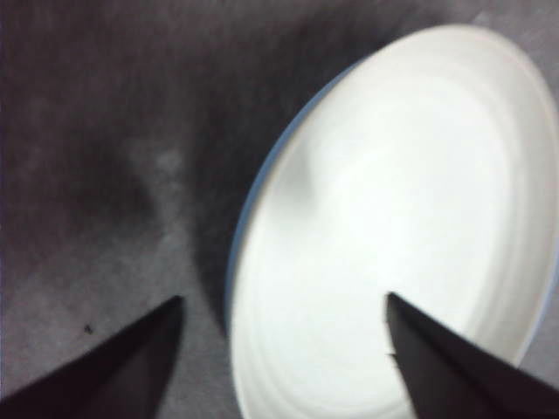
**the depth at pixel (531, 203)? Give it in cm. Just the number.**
21.6

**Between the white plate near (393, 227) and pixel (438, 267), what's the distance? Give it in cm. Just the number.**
4.4

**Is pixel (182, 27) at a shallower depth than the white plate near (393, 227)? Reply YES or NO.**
YES.

